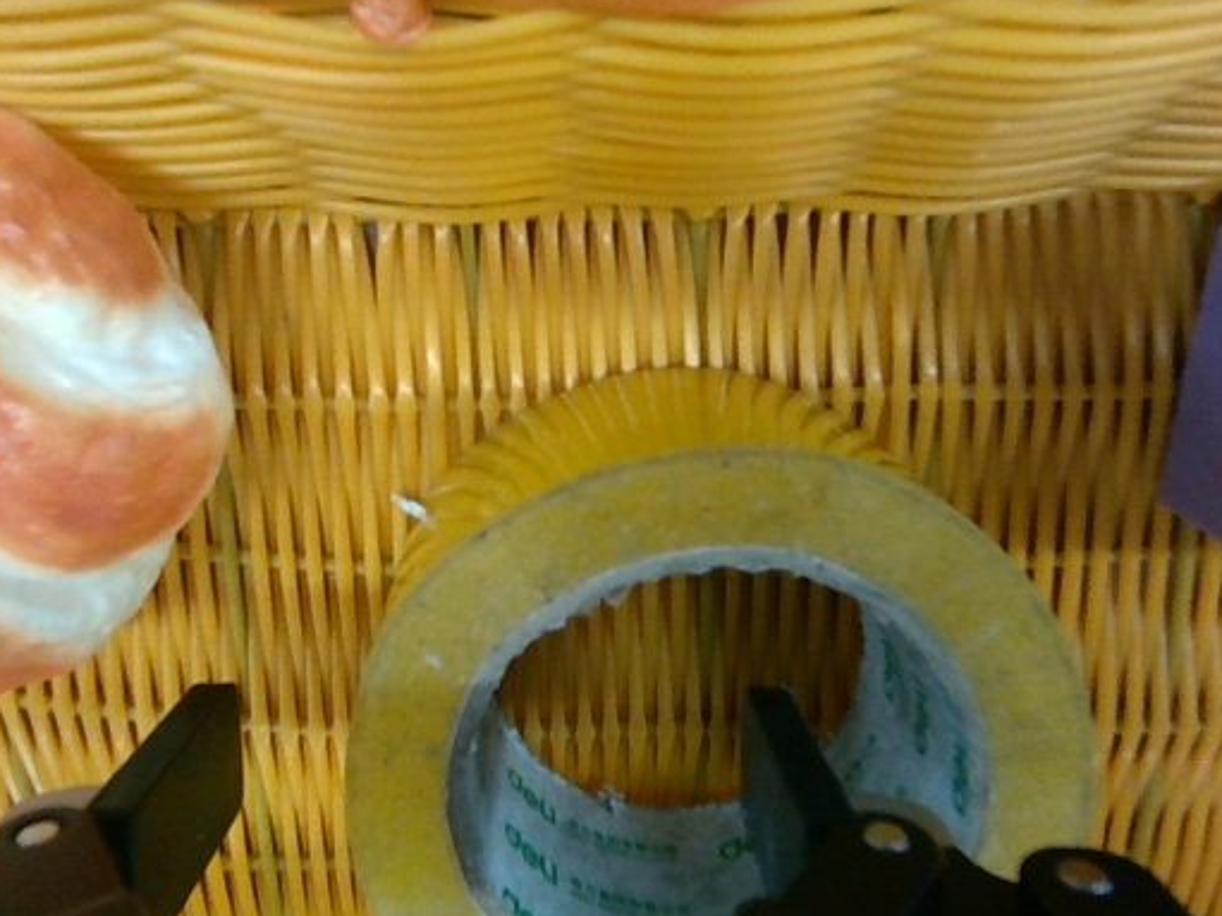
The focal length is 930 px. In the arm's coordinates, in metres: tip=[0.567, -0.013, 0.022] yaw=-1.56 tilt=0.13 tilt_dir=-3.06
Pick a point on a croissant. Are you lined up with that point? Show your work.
Croissant: pixel (3, 436)
Going straight down, the gripper lands at: (489, 748)
Offset right in the picture ≈ -0.061 m
Offset up in the picture ≈ 0.066 m
Picture right, in the arm's axes = (cos(yaw), sin(yaw)) = (cos(-1.56), sin(-1.56)) = (0.011, -1.000)
Picture up, in the arm's axes = (-sin(yaw), cos(yaw)) = (1.000, 0.011)
Move = offset right × picture right + offset up × picture up = -0.061 × (0.011, -1.000) + 0.066 × (1.000, 0.011) = (0.065, 0.062) m
New position = tip + move = (0.567, -0.013) + (0.065, 0.062) = (0.632, 0.049) m
Distance to move = √(0.065² + 0.062²) = 0.090 m
Lined up (within 0.02 m)? 0.090 ≥ 0.02, so no
